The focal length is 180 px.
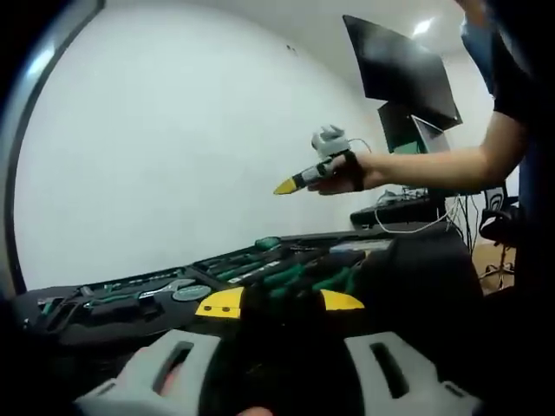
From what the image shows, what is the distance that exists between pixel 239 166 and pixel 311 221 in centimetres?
50.4

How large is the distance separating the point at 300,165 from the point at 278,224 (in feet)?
1.189

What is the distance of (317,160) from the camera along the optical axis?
1.115m

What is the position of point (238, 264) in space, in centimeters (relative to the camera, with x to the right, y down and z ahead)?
(-8.5, 11.4, 34.9)

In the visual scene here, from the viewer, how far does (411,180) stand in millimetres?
275

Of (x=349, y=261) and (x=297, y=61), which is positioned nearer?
(x=349, y=261)

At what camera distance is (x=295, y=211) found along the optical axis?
0.934 meters

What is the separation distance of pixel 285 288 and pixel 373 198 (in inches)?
70.29

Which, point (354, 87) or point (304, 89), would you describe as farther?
point (354, 87)

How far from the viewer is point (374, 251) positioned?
0.260 m

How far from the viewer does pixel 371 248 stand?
279 millimetres

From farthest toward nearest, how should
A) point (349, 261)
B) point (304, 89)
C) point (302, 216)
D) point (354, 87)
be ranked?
1. point (354, 87)
2. point (304, 89)
3. point (302, 216)
4. point (349, 261)

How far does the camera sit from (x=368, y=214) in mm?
1249

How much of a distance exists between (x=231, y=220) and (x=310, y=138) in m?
0.742

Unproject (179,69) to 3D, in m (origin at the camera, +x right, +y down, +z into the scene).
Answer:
(-0.462, -0.628, 0.561)

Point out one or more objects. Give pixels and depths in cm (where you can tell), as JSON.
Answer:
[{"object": "wrench", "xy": [160, 290], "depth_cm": 20.7}, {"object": "tilted dark monitor", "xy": [399, 69]}, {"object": "office chair", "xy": [498, 225]}, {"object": "white wall", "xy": [173, 147], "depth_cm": 56.0}, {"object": "open black toolbox", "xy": [260, 260]}]

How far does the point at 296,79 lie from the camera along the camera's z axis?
1126 millimetres

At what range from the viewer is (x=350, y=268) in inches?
8.65
